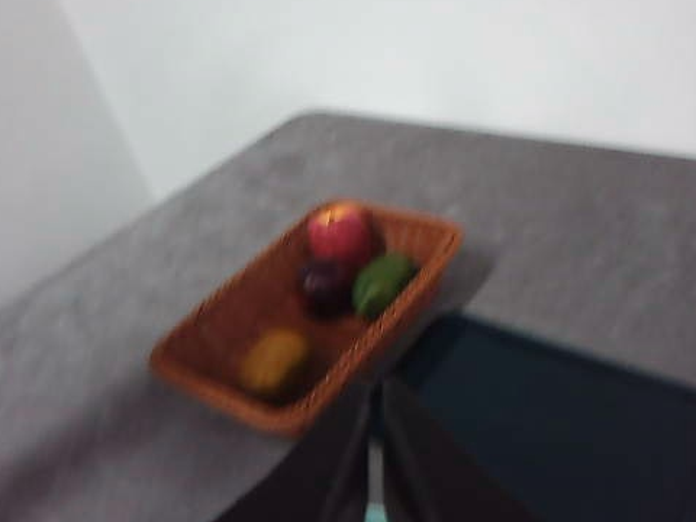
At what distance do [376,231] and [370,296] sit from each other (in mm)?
121

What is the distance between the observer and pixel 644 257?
2.135 feet

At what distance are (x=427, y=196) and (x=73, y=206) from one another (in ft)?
3.217

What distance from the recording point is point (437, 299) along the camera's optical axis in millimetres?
668

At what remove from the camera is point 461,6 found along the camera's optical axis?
834mm

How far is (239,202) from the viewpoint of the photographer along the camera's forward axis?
36.19 inches

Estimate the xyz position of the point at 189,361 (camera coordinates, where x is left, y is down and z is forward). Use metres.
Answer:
(0.150, 0.095, 0.628)

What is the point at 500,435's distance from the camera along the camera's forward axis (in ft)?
1.710

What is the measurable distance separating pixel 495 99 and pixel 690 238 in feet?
1.134

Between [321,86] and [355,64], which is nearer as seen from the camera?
[355,64]

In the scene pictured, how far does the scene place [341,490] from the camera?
0.088 meters

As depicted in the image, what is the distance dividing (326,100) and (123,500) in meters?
0.730

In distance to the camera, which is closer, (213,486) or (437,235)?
(213,486)

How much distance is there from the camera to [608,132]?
82.8cm

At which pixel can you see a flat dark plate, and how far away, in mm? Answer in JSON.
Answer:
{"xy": [580, 434], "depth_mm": 506}

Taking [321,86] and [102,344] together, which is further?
[321,86]

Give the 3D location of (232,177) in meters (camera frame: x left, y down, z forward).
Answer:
(0.172, -0.125, 0.982)

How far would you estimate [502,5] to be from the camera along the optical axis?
31.45 inches
